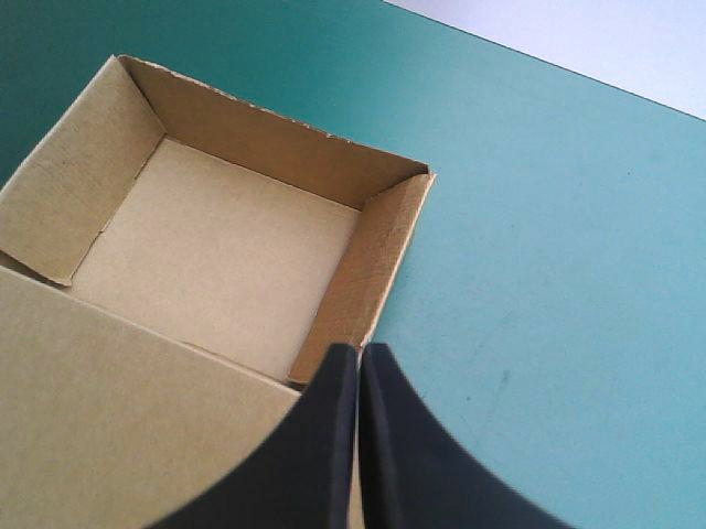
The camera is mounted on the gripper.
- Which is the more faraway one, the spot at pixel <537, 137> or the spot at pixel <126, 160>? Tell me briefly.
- The spot at pixel <537, 137>.
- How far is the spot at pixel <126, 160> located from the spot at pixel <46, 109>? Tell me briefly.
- ~132 millimeters
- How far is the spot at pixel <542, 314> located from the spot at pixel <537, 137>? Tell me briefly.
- Somewhere around 197 millimeters.
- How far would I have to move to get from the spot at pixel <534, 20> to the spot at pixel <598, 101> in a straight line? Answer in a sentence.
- I'd say 129 millimeters.
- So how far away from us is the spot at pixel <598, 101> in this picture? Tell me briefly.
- 601 millimeters from the camera.
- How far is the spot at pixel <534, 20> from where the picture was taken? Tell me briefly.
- Looks like 647 millimeters.
